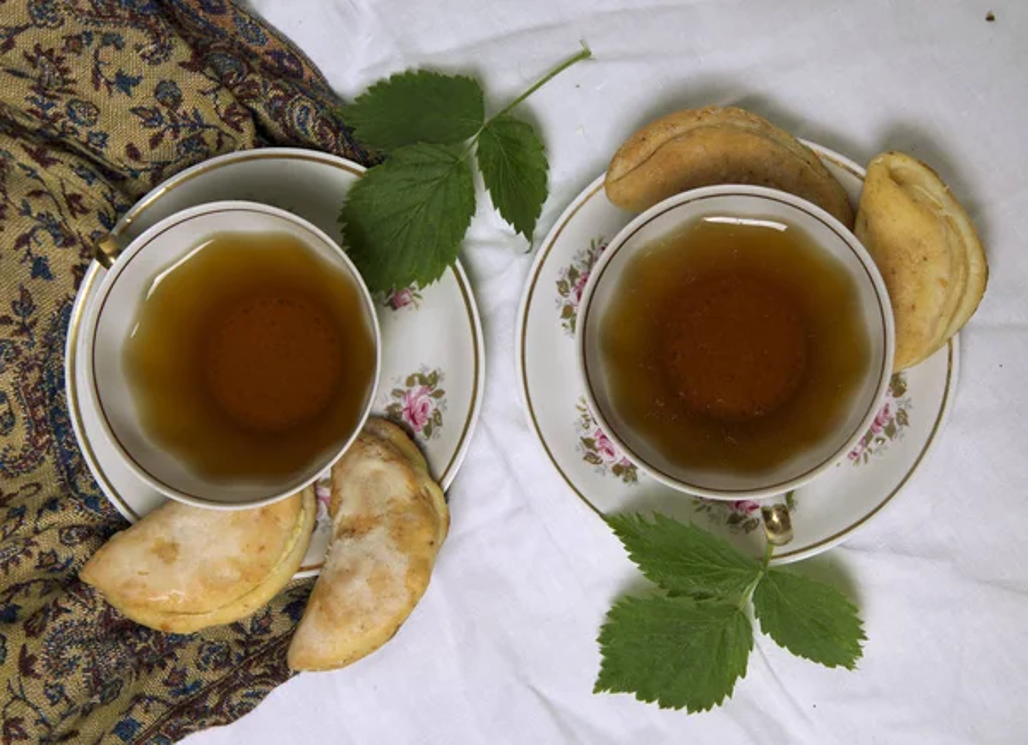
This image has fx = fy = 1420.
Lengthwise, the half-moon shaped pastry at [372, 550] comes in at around 8 centimetres.
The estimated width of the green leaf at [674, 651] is 5 centimetres.
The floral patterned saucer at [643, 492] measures 14 centimetres across.
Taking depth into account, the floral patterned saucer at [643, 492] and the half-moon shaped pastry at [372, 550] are 9 centimetres apart.
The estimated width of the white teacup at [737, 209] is 10 centimetres.
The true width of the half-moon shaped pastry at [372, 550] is 3 centimetres.
